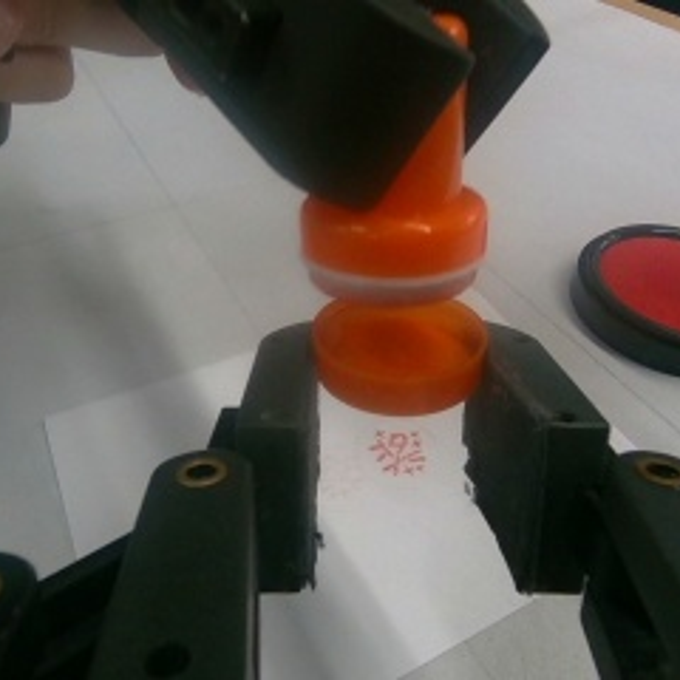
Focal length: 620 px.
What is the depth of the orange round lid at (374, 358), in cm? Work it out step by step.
Actual size ≈ 2.2 cm
Edge pixels: (315, 358), (483, 358)
Apparent size = 483 − 315 = 168 px
Distance = focal length × actual size / apparent size = 620 × 2.2 / 168 = 8.1 cm
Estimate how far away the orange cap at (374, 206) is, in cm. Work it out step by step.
Actual size ≈ 2.3 cm
Edge pixels: (300, 221), (468, 189)
Apparent size = √((468 − 300)² + (221 − 189)²) = 171 px
Distance = focal length × actual size / apparent size = 620 × 2.3 / 171 = 8.3 cm
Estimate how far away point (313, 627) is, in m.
0.138
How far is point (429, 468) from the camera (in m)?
0.168
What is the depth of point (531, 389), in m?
0.075
